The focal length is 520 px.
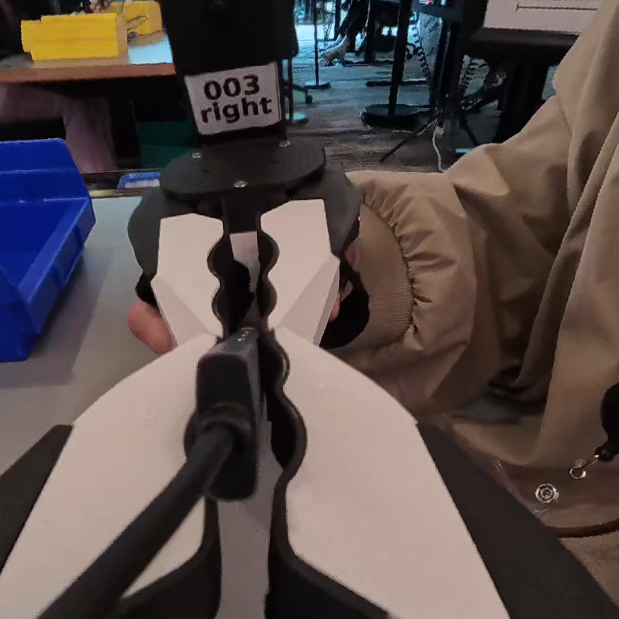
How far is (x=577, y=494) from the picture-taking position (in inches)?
10.78

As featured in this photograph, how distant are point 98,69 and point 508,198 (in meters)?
1.526

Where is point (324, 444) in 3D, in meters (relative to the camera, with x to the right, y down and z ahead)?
(0.002, 0.024, 0.088)

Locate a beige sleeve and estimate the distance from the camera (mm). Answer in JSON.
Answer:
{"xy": [573, 226], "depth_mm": 313}

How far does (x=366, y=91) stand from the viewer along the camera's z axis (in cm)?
472.2

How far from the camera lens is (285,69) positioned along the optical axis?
3.913m

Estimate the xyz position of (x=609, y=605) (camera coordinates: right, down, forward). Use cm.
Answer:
(3.7, 3.7, 6.5)

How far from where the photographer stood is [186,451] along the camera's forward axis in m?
0.084

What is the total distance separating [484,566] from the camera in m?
0.069

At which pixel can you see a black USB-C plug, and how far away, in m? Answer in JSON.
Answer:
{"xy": [226, 422], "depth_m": 0.076}

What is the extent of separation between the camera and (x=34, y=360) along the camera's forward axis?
1.159 ft

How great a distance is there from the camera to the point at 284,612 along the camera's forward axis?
0.227ft

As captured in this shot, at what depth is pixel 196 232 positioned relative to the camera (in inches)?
7.91

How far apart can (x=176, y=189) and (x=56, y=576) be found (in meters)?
0.183
